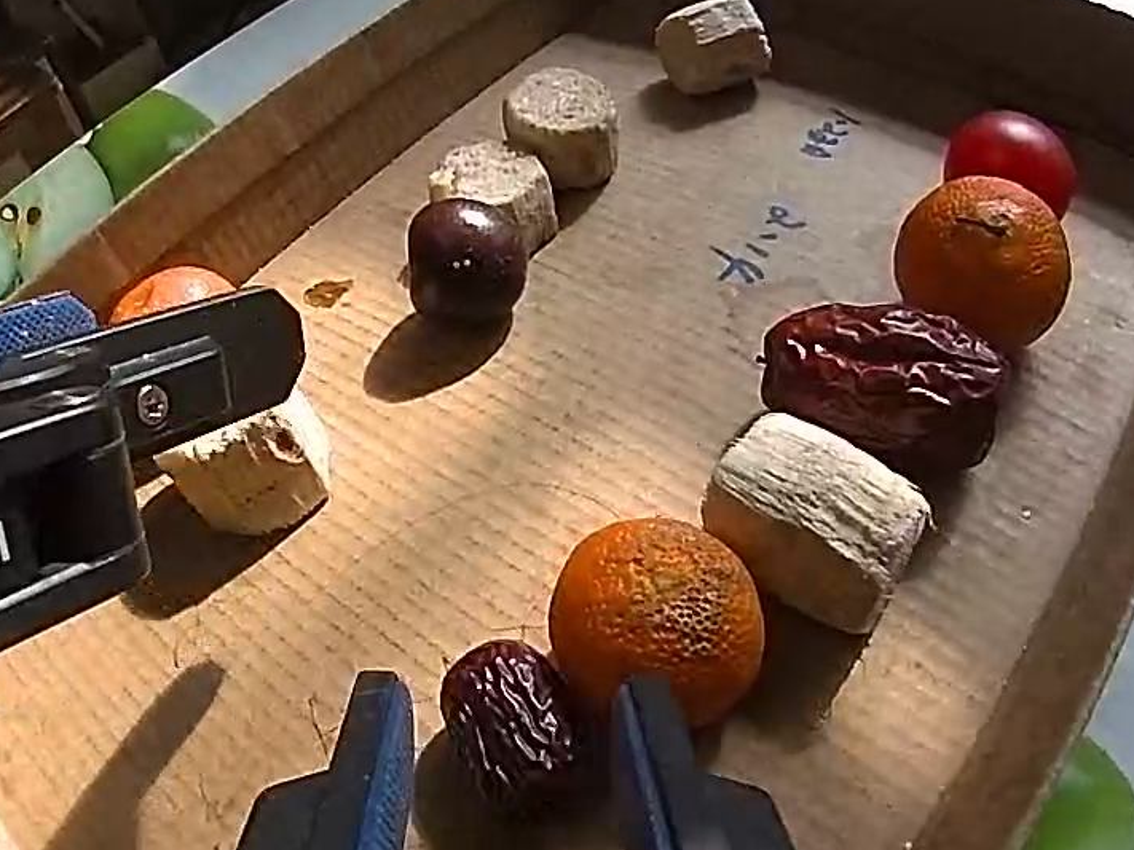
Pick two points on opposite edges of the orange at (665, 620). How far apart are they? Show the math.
Real span: about 3.1 cm
Opposite edges: (549, 611), (763, 629)
Span in pixels = sqrt((763 - 549)^2 + (629 - 611)^2) = 215 px
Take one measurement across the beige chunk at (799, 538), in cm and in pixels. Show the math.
Real span: about 2.6 cm
Opposite edges: (769, 593), (853, 445)
Span in pixels = sqrt((853 - 769)^2 + (593 - 445)^2) = 170 px
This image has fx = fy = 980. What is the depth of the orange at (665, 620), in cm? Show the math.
Depth = focal length * real span / span in pixels = 980 * 3.1 / 215 = 14.1 cm
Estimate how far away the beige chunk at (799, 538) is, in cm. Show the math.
Depth = focal length * real span / span in pixels = 980 * 2.6 / 170 = 15.0 cm
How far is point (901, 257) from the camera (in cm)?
17.5
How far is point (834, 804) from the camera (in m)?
0.136
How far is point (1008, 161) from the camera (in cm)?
18.0
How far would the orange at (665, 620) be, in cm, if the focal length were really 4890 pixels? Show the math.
Depth = focal length * real span / span in pixels = 4890 * 3.1 / 215 = 70.5 cm
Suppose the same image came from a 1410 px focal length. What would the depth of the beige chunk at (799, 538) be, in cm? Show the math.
Depth = focal length * real span / span in pixels = 1410 * 2.6 / 170 = 21.6 cm
